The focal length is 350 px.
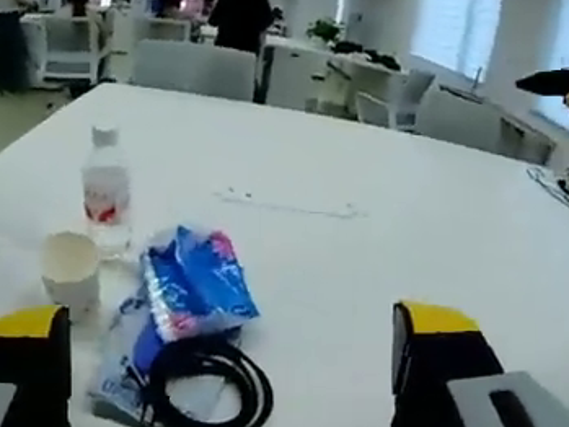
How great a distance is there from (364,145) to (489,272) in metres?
0.542

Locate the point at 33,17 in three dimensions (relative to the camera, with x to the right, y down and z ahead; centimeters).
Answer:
(-236.3, -181.0, 222.5)

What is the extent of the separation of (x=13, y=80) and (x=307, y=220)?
142.24 inches

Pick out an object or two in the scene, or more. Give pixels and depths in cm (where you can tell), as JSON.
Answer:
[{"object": "white table", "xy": [387, 259], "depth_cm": 54.4}, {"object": "thin white strip", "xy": [287, 202], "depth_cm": 62.1}, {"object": "blue packet", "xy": [198, 281], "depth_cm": 36.2}, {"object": "coiled black cable", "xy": [209, 387]}, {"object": "clear water bottle", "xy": [106, 191]}, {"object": "paper cup", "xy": [70, 268], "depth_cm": 27.4}]

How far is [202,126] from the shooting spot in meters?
0.840

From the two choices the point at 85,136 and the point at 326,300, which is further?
the point at 85,136

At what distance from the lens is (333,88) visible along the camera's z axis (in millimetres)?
4787

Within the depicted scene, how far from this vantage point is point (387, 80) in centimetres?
319.8

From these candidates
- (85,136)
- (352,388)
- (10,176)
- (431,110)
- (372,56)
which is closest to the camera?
(352,388)

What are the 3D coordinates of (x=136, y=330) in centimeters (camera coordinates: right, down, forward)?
(-14.8, 12.7, 32.1)

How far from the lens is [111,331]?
0.309 meters

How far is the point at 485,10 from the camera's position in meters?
2.646

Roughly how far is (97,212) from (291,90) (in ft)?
10.281

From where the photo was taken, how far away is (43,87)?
2.825 meters

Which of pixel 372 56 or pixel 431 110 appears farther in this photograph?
pixel 372 56

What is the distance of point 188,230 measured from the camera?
0.397m

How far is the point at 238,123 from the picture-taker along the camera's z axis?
91.2 centimetres

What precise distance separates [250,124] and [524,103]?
263.4 centimetres
